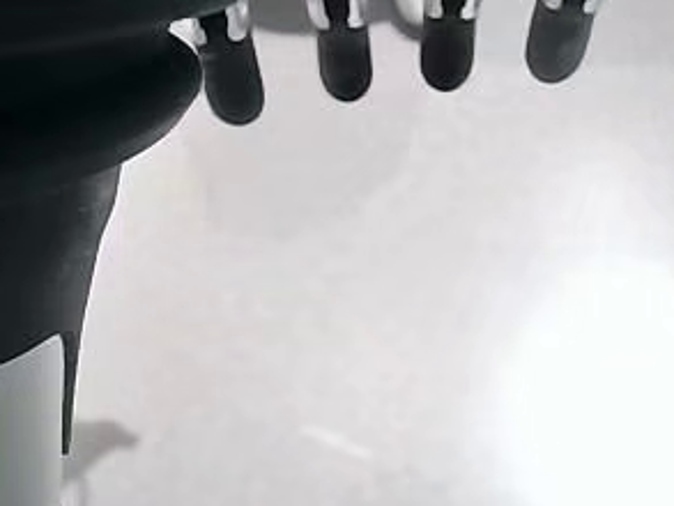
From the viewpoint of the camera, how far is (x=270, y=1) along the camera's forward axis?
0.699 m

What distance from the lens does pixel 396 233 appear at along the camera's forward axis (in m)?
0.635

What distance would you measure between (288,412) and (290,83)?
0.302 m

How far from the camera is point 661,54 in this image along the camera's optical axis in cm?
63.7

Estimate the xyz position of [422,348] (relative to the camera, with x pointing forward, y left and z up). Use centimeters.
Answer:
(61.2, -7.4, -8.2)

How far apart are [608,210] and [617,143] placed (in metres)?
0.065

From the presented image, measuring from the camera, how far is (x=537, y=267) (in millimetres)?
612

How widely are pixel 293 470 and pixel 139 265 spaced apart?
224 millimetres

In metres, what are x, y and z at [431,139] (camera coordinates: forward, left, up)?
(0.649, -0.088, 0.105)

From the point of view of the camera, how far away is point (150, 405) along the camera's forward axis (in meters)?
0.628

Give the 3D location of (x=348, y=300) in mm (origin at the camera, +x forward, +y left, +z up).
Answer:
(628, -11, -42)

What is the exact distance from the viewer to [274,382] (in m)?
0.621

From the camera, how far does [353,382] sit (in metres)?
0.613

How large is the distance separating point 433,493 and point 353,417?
0.088 meters

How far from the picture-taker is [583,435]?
1.894ft

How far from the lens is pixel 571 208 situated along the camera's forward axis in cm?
61.8

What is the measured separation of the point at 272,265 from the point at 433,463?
0.709 ft

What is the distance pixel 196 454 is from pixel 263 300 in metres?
0.135
